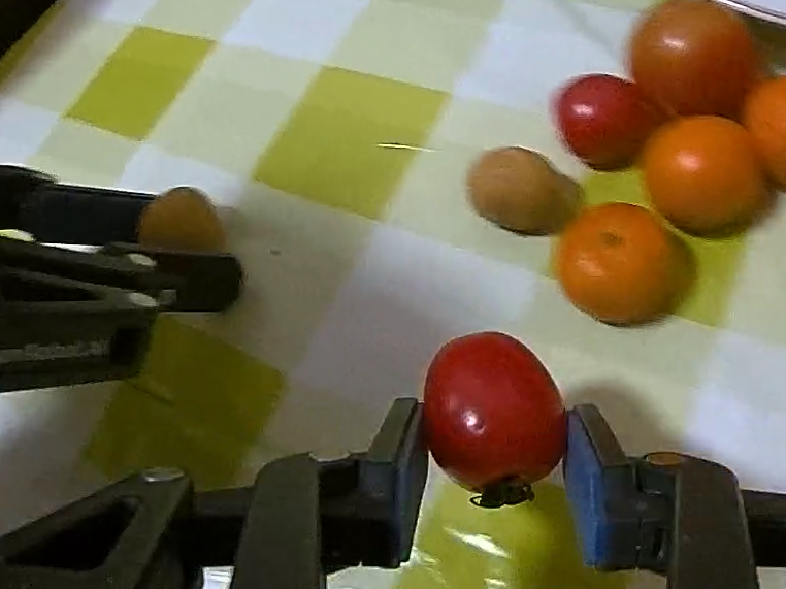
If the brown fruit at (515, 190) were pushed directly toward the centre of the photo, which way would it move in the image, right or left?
Left.
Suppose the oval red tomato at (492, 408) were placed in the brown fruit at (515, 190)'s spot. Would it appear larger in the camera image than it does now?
No.
